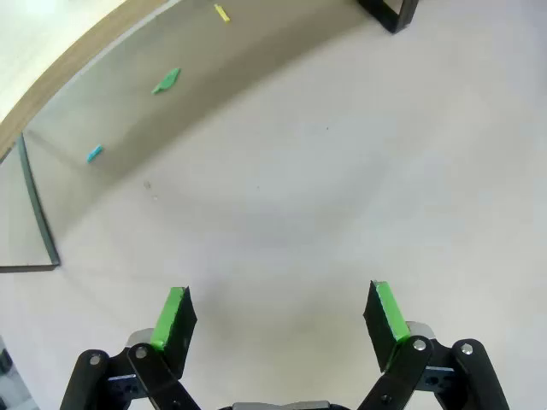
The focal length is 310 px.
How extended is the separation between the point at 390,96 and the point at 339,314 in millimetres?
182

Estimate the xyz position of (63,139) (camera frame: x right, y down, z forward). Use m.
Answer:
(-0.228, -0.076, 0.274)

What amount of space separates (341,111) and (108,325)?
0.283m

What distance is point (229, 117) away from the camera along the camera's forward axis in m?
0.250

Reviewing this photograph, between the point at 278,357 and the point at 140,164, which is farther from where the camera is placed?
the point at 140,164

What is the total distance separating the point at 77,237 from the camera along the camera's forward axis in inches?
10.25

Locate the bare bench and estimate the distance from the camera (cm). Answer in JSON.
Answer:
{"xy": [341, 188], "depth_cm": 23.4}

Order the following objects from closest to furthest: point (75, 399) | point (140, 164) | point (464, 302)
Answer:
point (75, 399) → point (464, 302) → point (140, 164)

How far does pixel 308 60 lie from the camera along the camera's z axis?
0.246 metres

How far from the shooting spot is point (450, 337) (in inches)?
8.38

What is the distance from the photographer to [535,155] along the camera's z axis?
0.213m

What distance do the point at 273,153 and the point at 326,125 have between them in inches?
1.90

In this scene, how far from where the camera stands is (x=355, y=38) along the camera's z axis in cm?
24.3

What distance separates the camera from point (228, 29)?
0.259 m

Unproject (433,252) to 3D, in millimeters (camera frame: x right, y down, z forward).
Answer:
(125, 33, 221)

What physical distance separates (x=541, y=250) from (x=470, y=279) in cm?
8.6

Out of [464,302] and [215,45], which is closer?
[464,302]

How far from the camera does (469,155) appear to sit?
223 mm
